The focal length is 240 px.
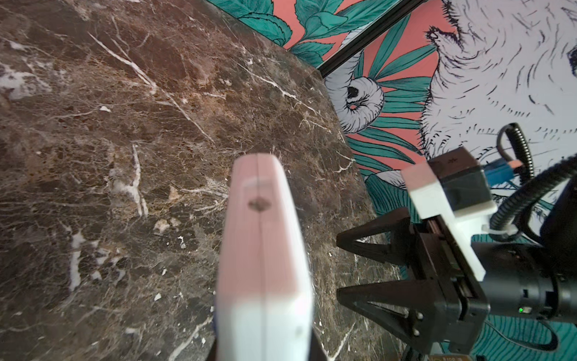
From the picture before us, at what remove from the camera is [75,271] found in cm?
16.8

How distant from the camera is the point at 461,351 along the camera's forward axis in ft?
0.700

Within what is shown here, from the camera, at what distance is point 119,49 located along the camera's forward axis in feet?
0.849

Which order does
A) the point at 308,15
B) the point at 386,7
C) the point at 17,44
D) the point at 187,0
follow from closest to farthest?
the point at 17,44 → the point at 187,0 → the point at 308,15 → the point at 386,7

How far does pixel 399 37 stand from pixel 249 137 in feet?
2.000

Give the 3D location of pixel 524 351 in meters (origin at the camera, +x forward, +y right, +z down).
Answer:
(0.626, 0.535, 0.365)

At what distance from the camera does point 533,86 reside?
593 mm

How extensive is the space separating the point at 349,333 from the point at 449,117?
1.860 feet

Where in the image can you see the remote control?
(262,253)

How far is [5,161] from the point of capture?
15.5 cm

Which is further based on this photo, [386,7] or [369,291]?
[386,7]

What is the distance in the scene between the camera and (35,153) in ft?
0.559

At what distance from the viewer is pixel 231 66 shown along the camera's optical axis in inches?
16.52

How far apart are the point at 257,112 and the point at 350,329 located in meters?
0.376

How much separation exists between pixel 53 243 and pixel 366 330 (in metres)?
0.471

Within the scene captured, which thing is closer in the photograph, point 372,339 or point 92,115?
point 92,115

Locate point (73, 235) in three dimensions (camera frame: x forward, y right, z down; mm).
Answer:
(173, -166, 40)

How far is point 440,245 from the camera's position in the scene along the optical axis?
0.229 m
